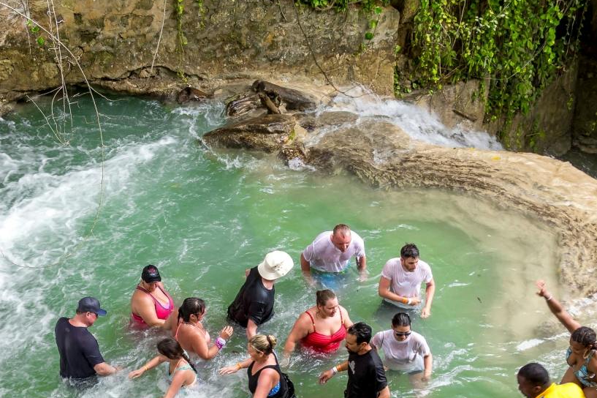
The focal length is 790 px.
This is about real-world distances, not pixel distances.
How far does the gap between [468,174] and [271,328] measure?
125 inches

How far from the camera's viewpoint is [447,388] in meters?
6.66

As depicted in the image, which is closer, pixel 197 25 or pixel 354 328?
pixel 354 328

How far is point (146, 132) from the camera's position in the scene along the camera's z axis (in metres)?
10.4

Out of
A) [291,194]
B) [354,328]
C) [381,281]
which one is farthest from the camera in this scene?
[291,194]

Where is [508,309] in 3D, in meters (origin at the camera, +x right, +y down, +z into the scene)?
(1.91, 1.04, 7.56)

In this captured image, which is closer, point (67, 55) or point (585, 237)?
point (585, 237)

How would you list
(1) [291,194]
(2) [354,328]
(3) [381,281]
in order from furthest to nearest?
(1) [291,194] → (3) [381,281] → (2) [354,328]

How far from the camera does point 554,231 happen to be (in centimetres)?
834

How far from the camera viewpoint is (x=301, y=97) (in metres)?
10.8

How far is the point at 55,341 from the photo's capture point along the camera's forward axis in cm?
679

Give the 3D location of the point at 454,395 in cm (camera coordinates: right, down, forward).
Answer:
(127, 162, 659)

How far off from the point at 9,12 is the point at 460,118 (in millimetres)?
6862

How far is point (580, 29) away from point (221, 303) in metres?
9.15

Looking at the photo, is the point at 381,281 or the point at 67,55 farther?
the point at 67,55

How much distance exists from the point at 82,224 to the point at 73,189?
0.76 m

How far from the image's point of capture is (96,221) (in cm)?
853

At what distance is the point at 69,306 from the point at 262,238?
2.19m

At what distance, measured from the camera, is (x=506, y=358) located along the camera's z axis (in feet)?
23.0

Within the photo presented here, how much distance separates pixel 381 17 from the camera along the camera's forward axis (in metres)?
11.8

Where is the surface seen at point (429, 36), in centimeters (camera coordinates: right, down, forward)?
(178, -224, 1203)

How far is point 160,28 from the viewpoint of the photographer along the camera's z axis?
10.7 metres

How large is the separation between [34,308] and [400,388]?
3.46 metres
